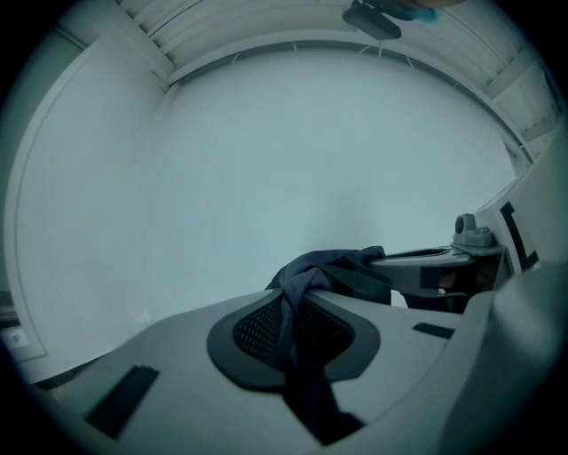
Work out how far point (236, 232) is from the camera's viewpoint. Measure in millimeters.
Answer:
630 millimeters
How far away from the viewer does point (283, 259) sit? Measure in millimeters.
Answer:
591 millimeters
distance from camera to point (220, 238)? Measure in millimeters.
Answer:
636 millimeters
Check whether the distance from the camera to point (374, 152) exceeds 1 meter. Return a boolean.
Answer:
False
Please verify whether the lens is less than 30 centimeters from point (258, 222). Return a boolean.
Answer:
False
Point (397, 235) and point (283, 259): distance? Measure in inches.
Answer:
21.9 inches
